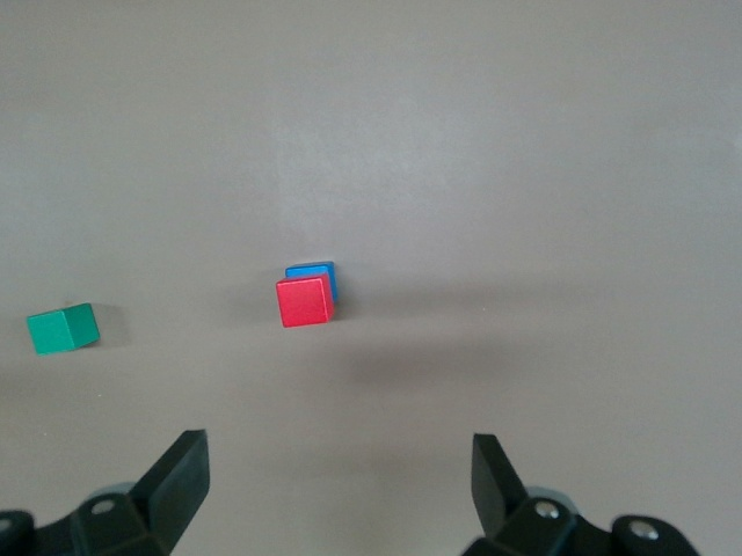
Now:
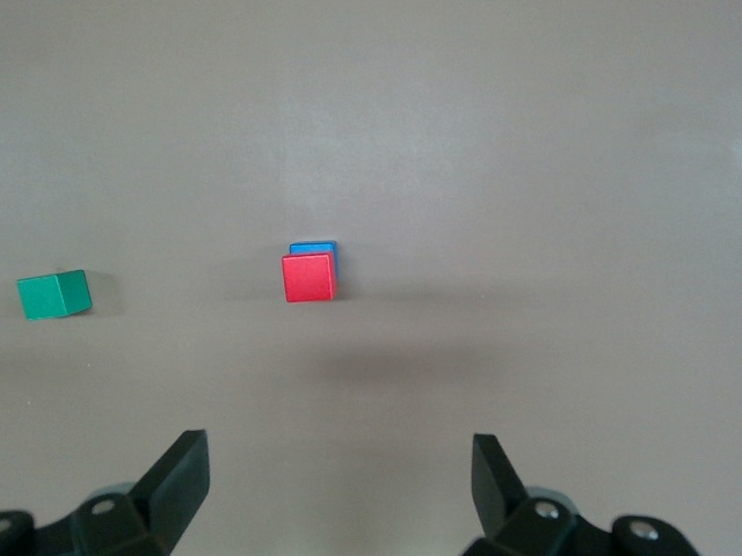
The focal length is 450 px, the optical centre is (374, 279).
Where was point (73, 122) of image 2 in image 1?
[73, 161]
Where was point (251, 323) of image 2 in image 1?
[253, 347]
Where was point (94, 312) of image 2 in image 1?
[102, 343]
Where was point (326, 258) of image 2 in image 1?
[319, 282]
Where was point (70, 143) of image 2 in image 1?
[70, 181]
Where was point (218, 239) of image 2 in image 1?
[217, 266]
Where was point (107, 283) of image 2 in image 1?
[112, 314]
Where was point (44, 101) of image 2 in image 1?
[45, 143]
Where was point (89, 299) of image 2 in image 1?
[97, 331]
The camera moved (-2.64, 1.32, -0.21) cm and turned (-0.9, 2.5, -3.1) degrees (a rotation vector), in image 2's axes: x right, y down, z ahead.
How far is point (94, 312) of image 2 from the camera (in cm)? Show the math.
In image 1: (102, 343)
Lens distortion: small
Without the rotation = (102, 343) rotated by (0.9, -2.5, 3.1) degrees = (72, 322)
Parallax in x = 72 - 94 = -22 px
Pixels from centre = 72 - 374 = -302 px
Depth = (focal length × move right - pixels from centre × move ahead) / parallax = (450 × (-2.64) - (-302) × (-0.21)) / (-22) = (-1188 - 63.42) / (-22) = -1251.42 / (-22) = 56.9 cm
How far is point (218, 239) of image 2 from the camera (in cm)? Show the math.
In image 1: (217, 266)
Lens distortion: small
Without the rotation = (217, 266) rotated by (0.9, -2.5, 3.1) degrees = (196, 249)
Parallax in x = 196 - 218 = -22 px
Pixels from centre = 196 - 374 = -178 px
Depth = (focal length × move right - pixels from centre × move ahead) / parallax = (450 × (-2.64) - (-178) × (-0.21)) / (-22) = (-1188 - 37.38) / (-22) = -1225.38 / (-22) = 55.7 cm
